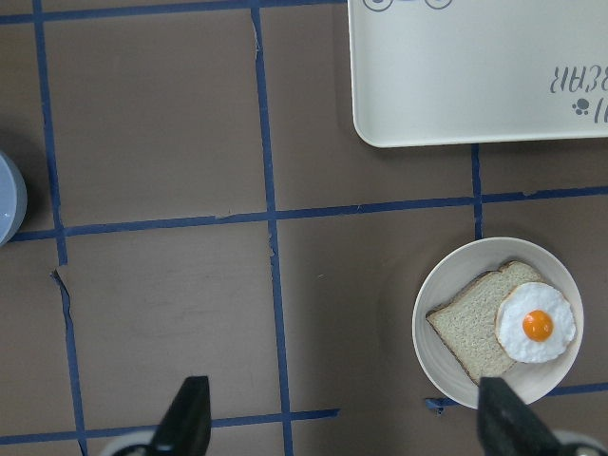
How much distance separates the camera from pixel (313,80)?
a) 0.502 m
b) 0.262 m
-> a) 0.502 m
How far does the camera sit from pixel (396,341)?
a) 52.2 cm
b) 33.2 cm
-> a) 52.2 cm
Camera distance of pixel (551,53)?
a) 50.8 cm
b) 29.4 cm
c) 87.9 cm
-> a) 50.8 cm
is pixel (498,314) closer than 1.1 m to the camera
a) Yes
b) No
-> a) Yes
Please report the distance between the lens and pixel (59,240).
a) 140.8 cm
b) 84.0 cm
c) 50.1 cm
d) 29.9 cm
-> c) 50.1 cm
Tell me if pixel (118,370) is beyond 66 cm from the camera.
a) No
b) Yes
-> a) No
